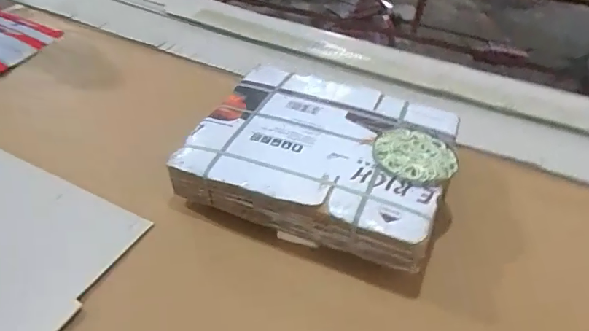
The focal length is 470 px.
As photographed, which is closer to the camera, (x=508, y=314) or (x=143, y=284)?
(x=508, y=314)

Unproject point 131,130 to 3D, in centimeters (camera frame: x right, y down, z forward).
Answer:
(-37.3, -8.1, 107.4)

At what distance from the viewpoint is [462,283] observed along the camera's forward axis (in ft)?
2.905

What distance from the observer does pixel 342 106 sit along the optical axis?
1.058 metres

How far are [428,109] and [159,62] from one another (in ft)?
2.501

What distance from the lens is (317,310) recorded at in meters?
0.918

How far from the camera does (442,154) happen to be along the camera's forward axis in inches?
36.46

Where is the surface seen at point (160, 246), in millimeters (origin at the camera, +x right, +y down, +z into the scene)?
(-270, 162, 941)

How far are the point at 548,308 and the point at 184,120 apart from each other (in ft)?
2.692

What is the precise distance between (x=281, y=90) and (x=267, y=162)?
249mm

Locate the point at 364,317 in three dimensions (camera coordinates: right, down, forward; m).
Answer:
(0.135, 0.294, 0.905)

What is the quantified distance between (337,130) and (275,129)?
13.0 centimetres

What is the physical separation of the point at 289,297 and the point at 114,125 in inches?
22.61

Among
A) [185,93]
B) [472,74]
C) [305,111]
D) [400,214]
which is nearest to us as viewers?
[400,214]

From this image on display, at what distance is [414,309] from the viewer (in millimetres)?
887

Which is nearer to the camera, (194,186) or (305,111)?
(194,186)

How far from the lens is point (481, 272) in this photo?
0.892 metres

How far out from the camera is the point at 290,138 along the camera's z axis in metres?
0.953

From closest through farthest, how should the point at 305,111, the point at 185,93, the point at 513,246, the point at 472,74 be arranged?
the point at 513,246, the point at 305,111, the point at 185,93, the point at 472,74

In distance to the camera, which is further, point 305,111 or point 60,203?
point 305,111

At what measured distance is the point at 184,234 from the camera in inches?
37.01

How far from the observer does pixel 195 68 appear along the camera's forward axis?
1287mm

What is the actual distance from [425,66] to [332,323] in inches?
32.01
